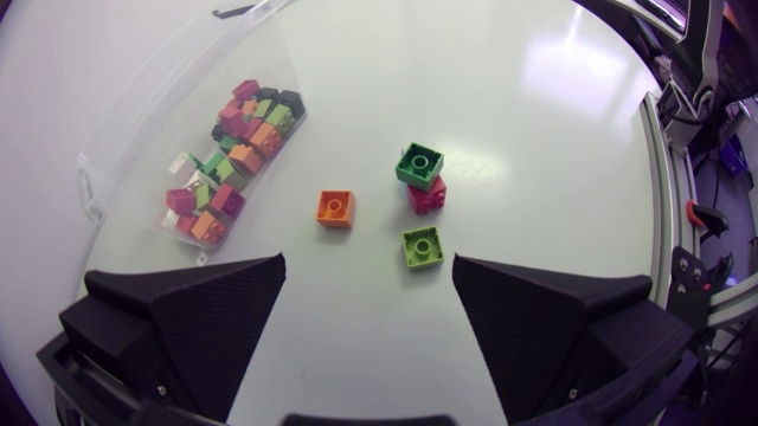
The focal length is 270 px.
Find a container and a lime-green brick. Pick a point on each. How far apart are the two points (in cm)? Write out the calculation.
Container: at (227, 51), depth ≈ 18.8 cm
Lime-green brick: at (422, 247), depth ≈ 23.2 cm
Offset across the image ≈ 24.3 cm
Depth offset = 23.2 − 18.8 = 4.4 cm
Straight-line distance = √(offset across the image² + depth offset²) = √(24.3² + 4.4²) = 24.7 cm
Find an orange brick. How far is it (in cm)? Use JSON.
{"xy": [335, 212], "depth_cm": 25.5}
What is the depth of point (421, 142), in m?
0.299
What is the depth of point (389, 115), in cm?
32.7
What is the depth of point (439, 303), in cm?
21.6
